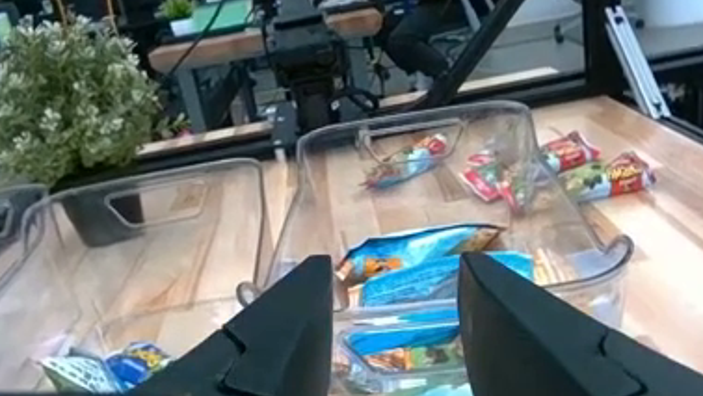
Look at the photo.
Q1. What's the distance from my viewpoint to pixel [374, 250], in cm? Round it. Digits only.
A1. 45

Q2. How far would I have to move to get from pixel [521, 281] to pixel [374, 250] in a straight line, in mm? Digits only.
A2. 357

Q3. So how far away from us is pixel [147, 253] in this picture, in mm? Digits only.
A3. 566

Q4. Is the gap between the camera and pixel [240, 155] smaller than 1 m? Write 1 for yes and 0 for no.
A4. 1

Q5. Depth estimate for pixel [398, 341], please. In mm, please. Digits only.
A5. 348

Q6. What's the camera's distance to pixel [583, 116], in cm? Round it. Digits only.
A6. 70

